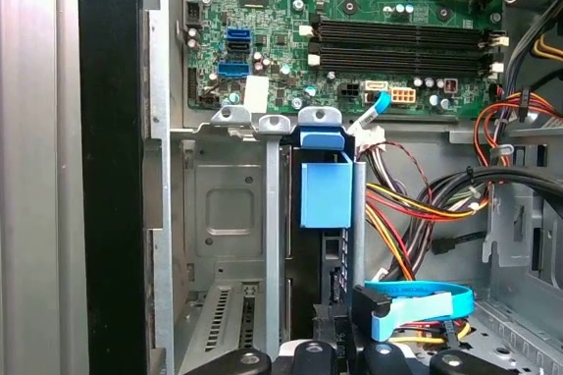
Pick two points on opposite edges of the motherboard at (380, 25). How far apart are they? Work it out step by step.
True size: about 24.4 cm
Opposite edges: (183, 25), (500, 25)
Apparent size = 500 - 183 = 317 px
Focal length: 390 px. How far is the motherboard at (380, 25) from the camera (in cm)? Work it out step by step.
Distance from the camera = focal length * true size / apparent size = 390 * 24.4 / 317 = 30.0 cm
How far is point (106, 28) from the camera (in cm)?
12.6
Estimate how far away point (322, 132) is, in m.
0.153
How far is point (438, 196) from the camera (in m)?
0.273
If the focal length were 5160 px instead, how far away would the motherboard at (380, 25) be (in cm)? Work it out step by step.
Distance from the camera = focal length * true size / apparent size = 5160 * 24.4 / 317 = 397.2 cm
